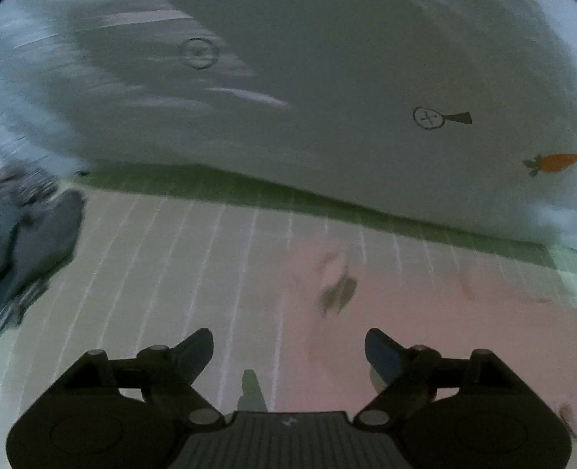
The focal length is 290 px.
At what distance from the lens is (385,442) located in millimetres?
45

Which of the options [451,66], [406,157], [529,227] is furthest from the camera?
[529,227]

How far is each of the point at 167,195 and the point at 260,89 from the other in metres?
0.18

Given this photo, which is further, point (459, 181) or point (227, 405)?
point (459, 181)

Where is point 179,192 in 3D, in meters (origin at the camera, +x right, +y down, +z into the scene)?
(-0.127, -0.052, 0.320)

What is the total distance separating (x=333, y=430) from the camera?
51mm

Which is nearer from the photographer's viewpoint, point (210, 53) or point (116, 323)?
point (210, 53)

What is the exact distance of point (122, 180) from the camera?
13.09 inches

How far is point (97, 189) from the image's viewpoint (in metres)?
0.32

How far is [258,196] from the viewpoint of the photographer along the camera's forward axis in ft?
1.05

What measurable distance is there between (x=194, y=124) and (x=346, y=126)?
13.1 centimetres

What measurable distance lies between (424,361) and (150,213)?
29.8cm

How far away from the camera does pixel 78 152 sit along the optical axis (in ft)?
0.98

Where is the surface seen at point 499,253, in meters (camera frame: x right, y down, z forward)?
(0.267, 0.017, 0.292)

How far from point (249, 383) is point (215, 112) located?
0.706 ft

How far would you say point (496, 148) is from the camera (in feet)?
0.63

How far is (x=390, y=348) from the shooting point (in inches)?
4.13

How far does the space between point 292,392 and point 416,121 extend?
22.5cm

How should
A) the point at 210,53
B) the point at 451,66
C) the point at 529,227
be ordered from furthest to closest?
1. the point at 529,227
2. the point at 210,53
3. the point at 451,66

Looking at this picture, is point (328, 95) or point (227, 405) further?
point (328, 95)

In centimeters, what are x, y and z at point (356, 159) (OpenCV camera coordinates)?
(6.0, -6.8, 24.6)

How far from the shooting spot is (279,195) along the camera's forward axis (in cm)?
32.2

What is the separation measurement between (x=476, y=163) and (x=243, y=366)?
0.26m
